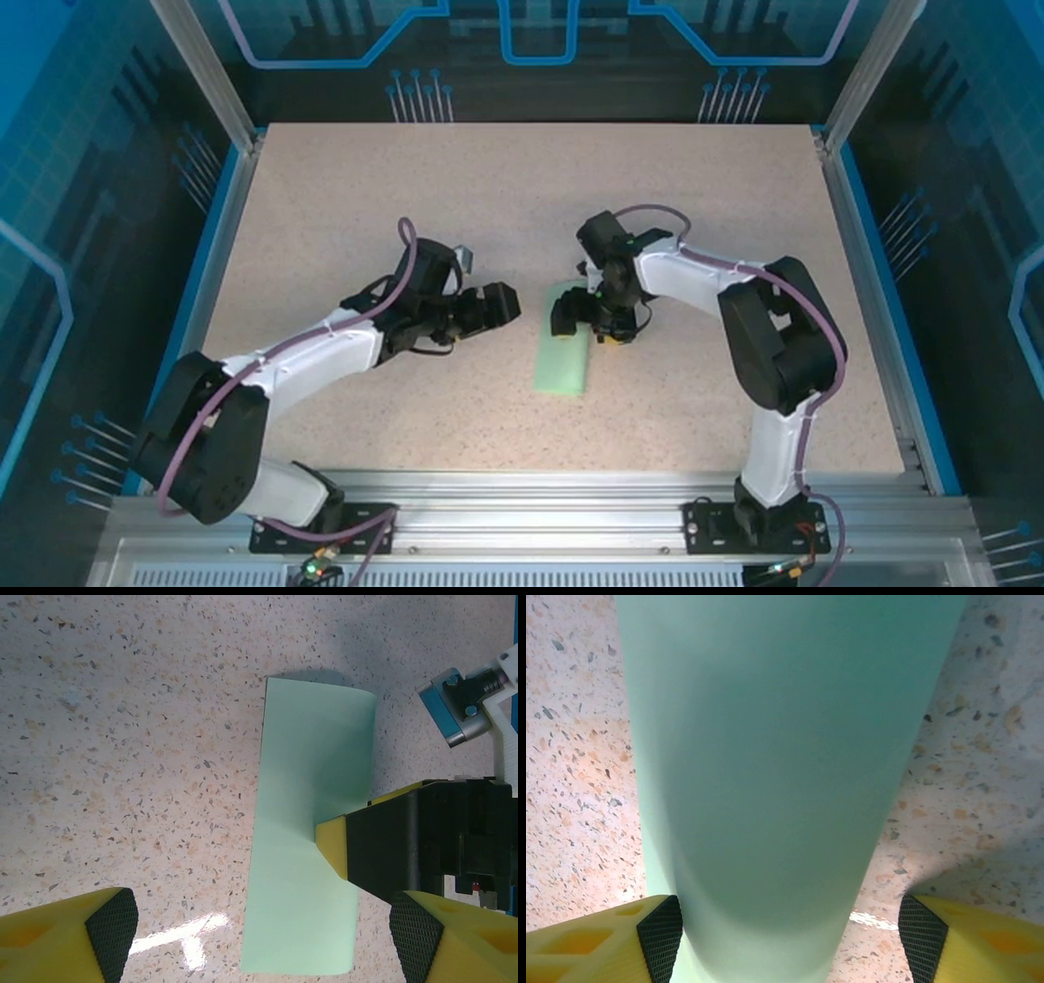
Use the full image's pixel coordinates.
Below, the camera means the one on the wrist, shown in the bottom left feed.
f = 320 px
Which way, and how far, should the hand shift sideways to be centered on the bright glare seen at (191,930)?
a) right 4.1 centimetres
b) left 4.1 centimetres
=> b)
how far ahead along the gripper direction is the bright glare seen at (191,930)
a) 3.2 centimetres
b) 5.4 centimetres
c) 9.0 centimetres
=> b)
